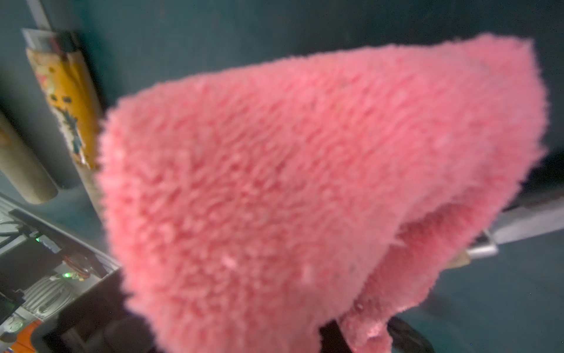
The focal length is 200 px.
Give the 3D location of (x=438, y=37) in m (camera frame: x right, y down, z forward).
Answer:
(0.047, -0.039, 0.062)

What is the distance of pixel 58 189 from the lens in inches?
9.68

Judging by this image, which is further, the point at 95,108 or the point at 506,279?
the point at 95,108

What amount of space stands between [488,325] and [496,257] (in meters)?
0.054

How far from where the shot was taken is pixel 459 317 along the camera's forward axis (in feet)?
0.386

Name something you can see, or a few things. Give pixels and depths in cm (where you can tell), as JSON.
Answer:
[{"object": "rag", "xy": [274, 183]}, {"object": "orange label", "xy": [67, 101], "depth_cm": 11.4}]

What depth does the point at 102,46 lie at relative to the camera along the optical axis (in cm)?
11.0

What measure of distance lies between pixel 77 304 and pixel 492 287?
0.672 ft

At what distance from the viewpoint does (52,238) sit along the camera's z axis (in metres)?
0.336

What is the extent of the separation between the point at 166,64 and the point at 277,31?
6.3 centimetres

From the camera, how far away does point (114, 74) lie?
118 millimetres

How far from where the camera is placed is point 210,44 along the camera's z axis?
0.288 ft

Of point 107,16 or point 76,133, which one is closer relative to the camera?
point 107,16

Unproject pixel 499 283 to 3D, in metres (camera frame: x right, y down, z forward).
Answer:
(0.104, 0.051, 0.097)

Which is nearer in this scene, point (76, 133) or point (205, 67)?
point (205, 67)

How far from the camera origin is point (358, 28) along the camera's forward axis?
0.220 ft

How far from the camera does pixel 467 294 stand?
0.107m

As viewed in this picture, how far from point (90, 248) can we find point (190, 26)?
1.331 feet
